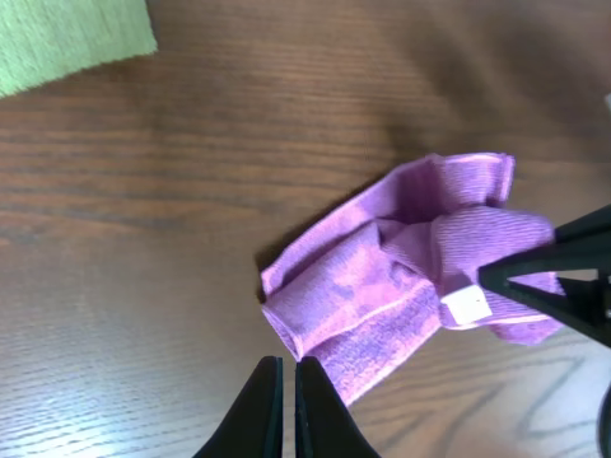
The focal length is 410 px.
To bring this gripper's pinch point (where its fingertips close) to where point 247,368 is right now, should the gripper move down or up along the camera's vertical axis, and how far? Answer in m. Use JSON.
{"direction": "down", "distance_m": 0.066}

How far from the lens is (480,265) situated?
248 millimetres

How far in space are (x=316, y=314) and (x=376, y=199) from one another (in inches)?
4.33

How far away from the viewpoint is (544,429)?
0.395 meters

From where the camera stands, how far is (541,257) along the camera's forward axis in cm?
22.3

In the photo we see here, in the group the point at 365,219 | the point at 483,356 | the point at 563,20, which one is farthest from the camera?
the point at 563,20

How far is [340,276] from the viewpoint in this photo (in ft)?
0.942

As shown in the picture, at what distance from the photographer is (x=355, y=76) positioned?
1.154 ft

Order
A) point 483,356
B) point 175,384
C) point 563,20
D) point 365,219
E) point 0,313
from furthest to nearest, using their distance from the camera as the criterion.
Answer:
point 563,20 → point 483,356 → point 365,219 → point 175,384 → point 0,313

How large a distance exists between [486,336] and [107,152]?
34.9cm

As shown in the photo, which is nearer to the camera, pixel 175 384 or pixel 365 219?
pixel 175 384

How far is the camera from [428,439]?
1.137ft

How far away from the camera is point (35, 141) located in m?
0.255

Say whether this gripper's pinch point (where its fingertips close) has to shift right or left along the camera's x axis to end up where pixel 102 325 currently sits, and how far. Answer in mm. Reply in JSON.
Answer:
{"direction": "left", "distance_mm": 126}

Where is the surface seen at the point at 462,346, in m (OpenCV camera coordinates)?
(0.137, 0.103, 0.368)

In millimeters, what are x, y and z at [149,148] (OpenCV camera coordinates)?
(-108, -56, 282)

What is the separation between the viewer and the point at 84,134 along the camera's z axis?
0.874 feet

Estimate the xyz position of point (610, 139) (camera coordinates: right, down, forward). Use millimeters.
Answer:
(339, -100, 472)

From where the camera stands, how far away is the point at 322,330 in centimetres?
27.6

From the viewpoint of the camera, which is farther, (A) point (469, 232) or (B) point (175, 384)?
(B) point (175, 384)

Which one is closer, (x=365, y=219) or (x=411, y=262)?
(x=411, y=262)

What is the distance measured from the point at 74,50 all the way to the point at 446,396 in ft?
1.243

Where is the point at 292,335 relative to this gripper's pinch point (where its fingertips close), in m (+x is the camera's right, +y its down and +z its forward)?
(-0.003, 0.036, 0.176)

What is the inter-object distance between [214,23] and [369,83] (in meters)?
0.136

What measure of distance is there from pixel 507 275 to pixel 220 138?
209 millimetres

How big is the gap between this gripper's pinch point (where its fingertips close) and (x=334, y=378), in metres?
0.202

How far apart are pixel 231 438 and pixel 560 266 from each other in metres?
0.212
